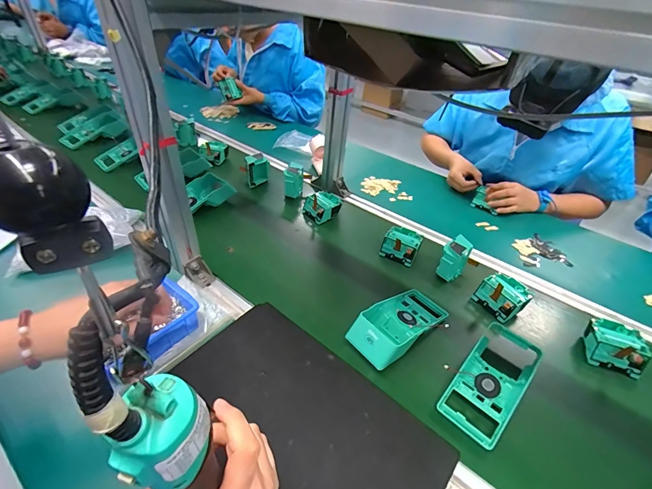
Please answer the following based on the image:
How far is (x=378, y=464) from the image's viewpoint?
0.385m

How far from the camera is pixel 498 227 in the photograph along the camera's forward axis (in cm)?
83.3

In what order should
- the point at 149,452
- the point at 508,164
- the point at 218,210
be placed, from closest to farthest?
the point at 149,452 → the point at 218,210 → the point at 508,164

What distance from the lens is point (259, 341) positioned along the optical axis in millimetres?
504

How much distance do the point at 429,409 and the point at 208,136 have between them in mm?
993

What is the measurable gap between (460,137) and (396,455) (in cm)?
94.3

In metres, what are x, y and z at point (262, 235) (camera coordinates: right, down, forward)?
(-0.157, -0.021, 0.820)

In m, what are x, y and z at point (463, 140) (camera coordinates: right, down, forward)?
(0.425, -0.320, 1.022)

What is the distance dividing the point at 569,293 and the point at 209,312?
2.278 ft

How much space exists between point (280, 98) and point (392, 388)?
1135mm

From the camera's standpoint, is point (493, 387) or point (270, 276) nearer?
point (493, 387)

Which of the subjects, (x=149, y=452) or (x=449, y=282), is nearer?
(x=149, y=452)

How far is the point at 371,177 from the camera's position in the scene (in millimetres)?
985

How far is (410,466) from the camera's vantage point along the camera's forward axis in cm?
38.4

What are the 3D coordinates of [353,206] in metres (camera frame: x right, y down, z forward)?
(0.072, -0.100, 0.872)

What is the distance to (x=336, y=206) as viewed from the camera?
2.634ft

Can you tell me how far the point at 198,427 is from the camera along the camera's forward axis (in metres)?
0.165

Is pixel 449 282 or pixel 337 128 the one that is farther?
pixel 337 128

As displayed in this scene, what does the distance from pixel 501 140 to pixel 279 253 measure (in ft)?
2.296

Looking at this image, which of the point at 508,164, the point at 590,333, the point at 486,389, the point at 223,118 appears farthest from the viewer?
the point at 223,118

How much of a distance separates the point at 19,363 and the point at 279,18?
575 mm

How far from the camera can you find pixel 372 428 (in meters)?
0.412

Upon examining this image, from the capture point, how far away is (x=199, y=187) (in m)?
0.817
